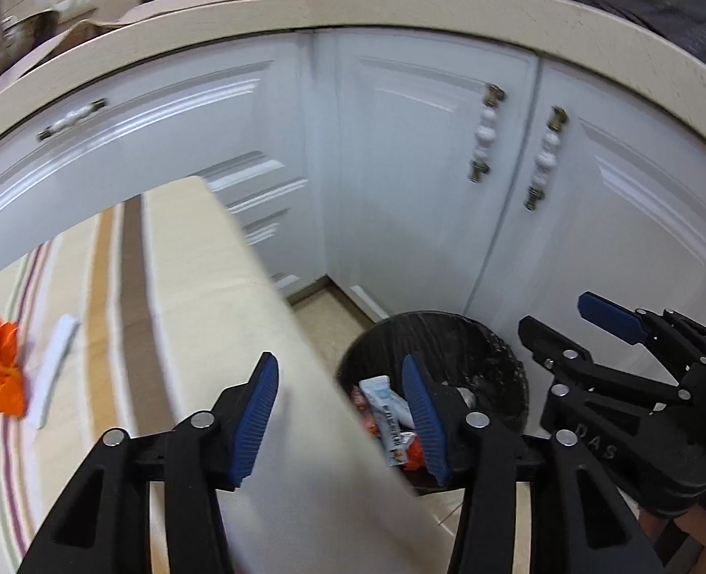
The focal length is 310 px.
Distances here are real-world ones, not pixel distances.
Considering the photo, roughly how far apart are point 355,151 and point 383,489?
516 mm

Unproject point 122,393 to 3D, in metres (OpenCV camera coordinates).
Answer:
(-0.131, 0.062, 0.135)

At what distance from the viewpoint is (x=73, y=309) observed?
0.175 m

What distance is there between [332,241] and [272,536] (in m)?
0.687

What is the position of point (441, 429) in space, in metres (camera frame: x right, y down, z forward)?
(0.024, 0.039, 0.077)

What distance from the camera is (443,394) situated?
0.304 ft

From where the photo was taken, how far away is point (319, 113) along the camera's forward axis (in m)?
0.530

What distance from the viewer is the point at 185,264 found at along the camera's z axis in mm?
209

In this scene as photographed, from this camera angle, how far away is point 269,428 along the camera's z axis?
0.437ft

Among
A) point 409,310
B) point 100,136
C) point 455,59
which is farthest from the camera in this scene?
point 409,310

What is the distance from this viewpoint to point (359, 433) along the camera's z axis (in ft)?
0.459

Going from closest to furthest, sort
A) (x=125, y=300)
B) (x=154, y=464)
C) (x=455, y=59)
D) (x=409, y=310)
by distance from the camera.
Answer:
(x=154, y=464)
(x=125, y=300)
(x=455, y=59)
(x=409, y=310)

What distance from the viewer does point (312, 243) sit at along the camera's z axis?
2.465 ft

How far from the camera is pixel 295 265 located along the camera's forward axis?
2.510ft

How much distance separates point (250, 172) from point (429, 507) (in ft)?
2.590

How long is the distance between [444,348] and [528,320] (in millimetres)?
338

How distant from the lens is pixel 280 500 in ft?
0.359

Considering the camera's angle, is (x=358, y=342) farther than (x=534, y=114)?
Yes

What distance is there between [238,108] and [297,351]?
45.6 cm

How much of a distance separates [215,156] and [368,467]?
0.515 m

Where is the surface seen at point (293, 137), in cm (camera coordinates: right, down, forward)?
(-11.3, -28.5, 54.2)

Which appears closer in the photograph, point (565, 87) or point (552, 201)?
point (565, 87)

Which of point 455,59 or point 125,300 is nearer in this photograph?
point 125,300
